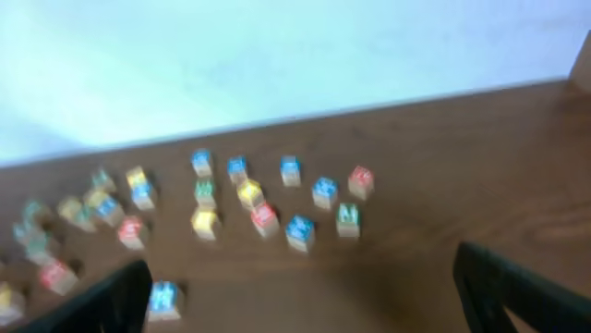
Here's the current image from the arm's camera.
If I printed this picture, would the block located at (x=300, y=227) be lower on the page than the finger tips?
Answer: No.
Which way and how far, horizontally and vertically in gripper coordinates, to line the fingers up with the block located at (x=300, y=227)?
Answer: Right 0.010m, down 0.184m.
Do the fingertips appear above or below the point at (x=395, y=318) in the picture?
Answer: Above.
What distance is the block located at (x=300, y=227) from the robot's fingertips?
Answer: 0.334m.
